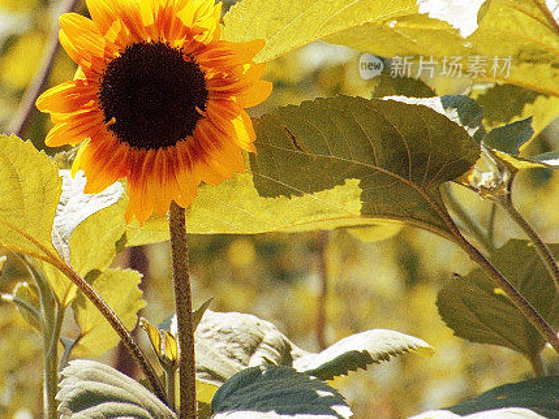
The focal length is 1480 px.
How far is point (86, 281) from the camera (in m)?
0.873
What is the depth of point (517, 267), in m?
0.969
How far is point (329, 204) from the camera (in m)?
0.857
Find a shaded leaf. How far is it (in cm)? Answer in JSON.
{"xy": [365, 155], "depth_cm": 86.1}
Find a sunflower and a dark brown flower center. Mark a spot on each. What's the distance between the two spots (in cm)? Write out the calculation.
Sunflower: at (154, 94), depth ≈ 84.0 cm
Dark brown flower center: at (153, 95), depth ≈ 84.0 cm
Difference in the image plane ≈ 0.1 cm
Depth difference = 84.0 - 84.0 = 0.0 cm
Straight-line distance = sqrt(difference in the image plane^2 + depth difference^2) = sqrt(0.1^2 + 0.0^2) = 0.1 cm
